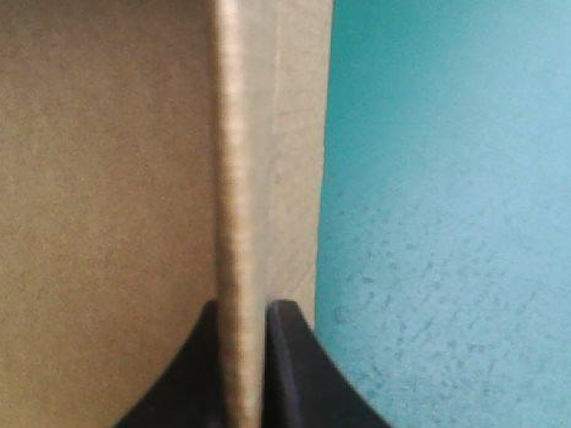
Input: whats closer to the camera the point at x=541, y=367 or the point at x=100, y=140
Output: The point at x=100, y=140.
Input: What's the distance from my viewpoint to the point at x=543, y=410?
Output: 30.1 cm.
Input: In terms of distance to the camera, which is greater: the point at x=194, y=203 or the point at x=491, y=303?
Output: The point at x=491, y=303.
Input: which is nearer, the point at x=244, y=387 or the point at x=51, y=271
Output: The point at x=244, y=387.
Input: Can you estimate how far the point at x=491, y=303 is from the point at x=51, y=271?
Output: 22.8 cm.
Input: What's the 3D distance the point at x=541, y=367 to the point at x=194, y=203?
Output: 22.3 cm.
